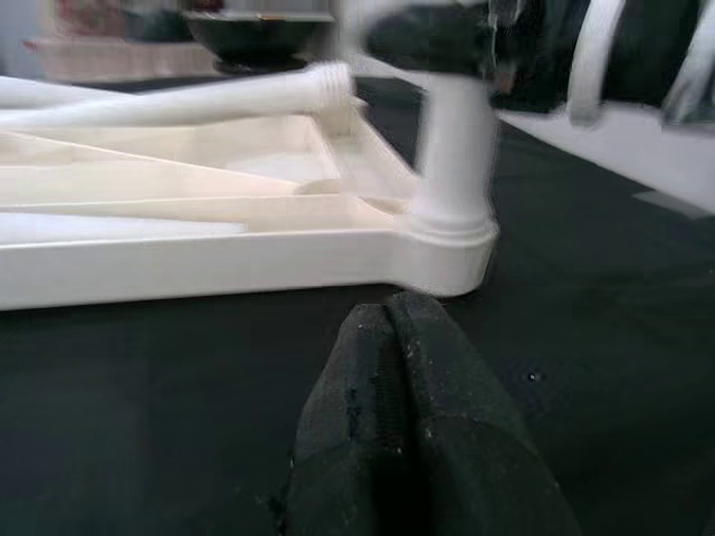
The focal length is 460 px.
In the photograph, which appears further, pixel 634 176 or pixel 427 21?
pixel 634 176

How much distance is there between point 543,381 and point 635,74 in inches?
5.26

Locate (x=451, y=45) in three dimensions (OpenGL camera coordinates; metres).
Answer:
(0.037, 0.092, -0.187)

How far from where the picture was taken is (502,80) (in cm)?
19.2

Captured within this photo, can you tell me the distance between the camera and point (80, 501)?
5.86 inches

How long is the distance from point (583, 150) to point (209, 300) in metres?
0.470

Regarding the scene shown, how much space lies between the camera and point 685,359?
0.231 meters

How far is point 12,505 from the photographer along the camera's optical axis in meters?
0.147

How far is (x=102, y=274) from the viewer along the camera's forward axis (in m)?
0.223

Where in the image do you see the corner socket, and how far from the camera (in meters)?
(451,251), 0.252 meters

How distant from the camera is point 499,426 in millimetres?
60

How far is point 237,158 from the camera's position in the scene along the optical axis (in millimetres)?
426

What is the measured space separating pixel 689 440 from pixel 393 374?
18.8 cm

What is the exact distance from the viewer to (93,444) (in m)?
0.168

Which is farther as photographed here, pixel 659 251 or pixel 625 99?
pixel 659 251

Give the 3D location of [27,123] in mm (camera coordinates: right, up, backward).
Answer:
(-300, 130, -403)

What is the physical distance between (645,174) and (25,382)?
1.742ft

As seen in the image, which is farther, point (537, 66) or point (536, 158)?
point (536, 158)
